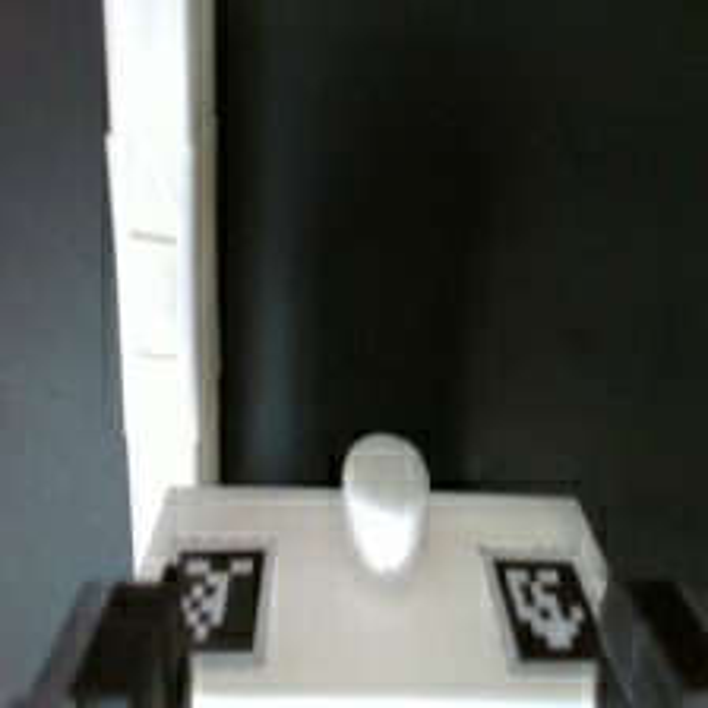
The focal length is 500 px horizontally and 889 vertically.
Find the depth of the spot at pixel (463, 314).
The depth is 6.9 inches.
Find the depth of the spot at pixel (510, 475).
The depth is 7.6 inches.
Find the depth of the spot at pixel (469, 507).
The depth is 5.2 inches.
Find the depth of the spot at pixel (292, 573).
The depth is 4.5 inches.
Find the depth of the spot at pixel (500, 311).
The depth is 7.0 inches.
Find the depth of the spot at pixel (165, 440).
The depth is 5.9 inches.
